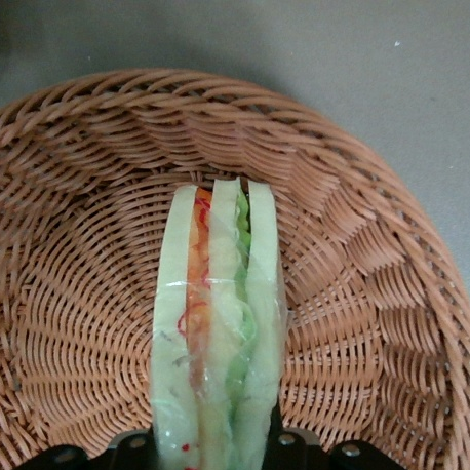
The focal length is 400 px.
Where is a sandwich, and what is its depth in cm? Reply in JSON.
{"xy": [220, 328], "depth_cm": 14.8}
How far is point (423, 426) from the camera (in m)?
0.190
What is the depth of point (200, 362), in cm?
14.1
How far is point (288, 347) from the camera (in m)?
0.214
